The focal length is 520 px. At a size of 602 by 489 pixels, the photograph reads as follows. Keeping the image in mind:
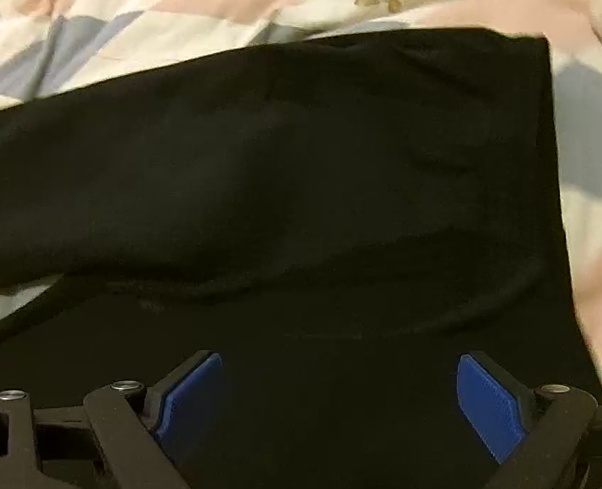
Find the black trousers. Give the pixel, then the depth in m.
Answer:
(270, 164), 0.356 m

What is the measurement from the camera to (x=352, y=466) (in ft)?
0.907

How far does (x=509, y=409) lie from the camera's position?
0.091 meters

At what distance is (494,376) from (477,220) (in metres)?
0.226

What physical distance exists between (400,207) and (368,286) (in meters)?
0.055

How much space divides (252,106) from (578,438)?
1.133ft

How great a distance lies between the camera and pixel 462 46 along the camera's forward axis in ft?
1.150

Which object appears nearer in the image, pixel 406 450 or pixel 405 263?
pixel 406 450

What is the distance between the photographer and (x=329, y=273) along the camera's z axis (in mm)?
321

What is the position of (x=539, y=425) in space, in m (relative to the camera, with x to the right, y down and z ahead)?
(0.038, 0.030, 0.076)

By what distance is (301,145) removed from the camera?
1.178 feet

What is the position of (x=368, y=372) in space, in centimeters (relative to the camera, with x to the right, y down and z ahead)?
(3.7, 7.2, 29.2)

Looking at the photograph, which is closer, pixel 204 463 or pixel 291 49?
pixel 204 463

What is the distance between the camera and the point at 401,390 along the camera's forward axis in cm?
28.5

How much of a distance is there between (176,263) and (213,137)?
0.097 metres

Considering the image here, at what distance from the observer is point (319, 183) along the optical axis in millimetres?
345

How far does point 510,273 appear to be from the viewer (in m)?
0.298

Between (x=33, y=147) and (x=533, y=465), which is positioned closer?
(x=533, y=465)
